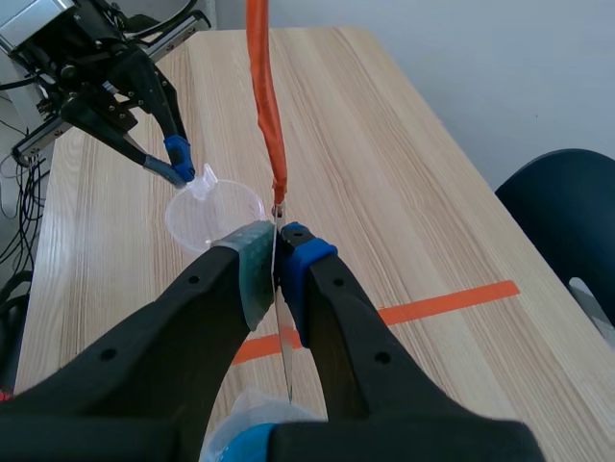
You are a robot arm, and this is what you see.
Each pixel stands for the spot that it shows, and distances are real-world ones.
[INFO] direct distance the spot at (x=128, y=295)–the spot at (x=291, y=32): 0.633 metres
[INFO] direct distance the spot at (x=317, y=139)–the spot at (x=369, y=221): 0.172 metres
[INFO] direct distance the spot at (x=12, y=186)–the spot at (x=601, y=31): 1.677 metres
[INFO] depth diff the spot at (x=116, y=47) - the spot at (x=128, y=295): -0.165 metres
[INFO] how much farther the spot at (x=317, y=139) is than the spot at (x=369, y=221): 0.090 metres
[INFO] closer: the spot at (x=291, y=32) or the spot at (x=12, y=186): the spot at (x=291, y=32)
